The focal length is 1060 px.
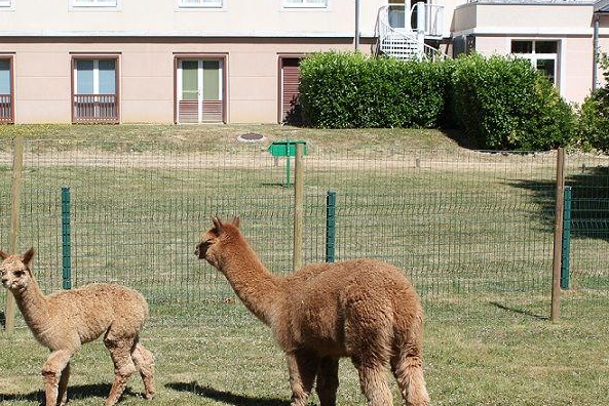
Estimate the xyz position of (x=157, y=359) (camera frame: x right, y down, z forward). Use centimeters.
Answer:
(-143, 152, 1019)

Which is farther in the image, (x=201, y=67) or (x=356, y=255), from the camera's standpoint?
(x=201, y=67)

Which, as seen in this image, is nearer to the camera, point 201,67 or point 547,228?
point 547,228

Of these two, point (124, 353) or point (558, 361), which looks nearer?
point (124, 353)

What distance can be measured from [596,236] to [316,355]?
1267 cm

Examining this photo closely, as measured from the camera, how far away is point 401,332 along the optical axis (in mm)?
7245

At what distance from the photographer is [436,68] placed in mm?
35734

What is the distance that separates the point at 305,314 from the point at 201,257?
127cm

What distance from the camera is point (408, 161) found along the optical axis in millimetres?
26205

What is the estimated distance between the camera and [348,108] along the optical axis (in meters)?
35.3

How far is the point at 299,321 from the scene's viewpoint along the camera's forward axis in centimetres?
778

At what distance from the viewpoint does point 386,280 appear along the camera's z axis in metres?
7.31

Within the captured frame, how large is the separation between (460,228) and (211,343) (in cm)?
658

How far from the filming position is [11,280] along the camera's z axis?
7.87 m

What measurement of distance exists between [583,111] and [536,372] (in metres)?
23.2

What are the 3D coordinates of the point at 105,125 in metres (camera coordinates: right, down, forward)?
(-7.07, -2.76, 37.20)

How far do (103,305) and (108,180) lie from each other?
13029 mm

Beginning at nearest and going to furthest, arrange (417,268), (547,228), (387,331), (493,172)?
(387,331) < (417,268) < (547,228) < (493,172)

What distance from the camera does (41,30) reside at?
37.8m

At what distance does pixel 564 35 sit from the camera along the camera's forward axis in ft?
129

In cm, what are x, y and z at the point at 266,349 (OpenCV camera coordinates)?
(-39, 150, 1081)

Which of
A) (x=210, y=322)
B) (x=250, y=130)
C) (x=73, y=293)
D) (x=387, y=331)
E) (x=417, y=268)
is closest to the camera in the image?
(x=387, y=331)

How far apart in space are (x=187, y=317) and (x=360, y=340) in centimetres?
534
